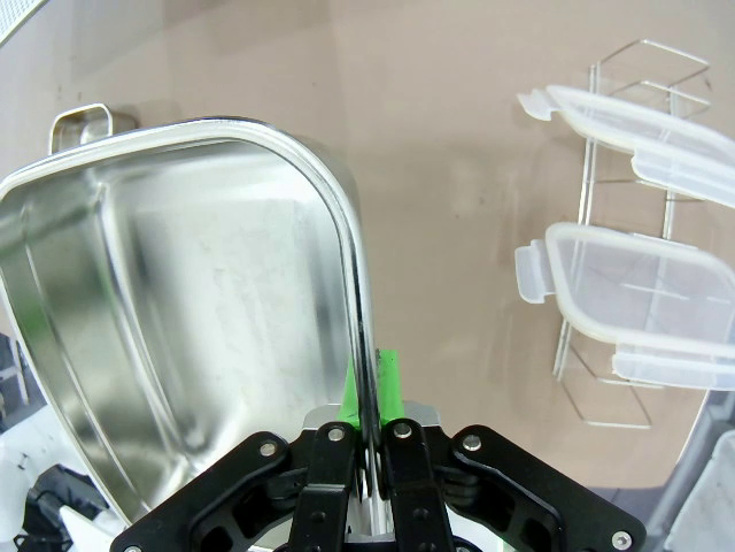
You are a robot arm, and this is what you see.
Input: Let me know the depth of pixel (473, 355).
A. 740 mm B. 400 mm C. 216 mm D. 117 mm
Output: B
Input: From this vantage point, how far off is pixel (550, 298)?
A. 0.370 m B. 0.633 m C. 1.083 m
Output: A
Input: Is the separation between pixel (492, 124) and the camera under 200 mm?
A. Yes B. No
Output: B
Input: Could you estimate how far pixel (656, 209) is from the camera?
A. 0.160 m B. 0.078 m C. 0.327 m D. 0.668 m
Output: C
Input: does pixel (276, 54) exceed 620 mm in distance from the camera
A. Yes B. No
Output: B
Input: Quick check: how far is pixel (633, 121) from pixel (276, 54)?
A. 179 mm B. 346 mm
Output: B
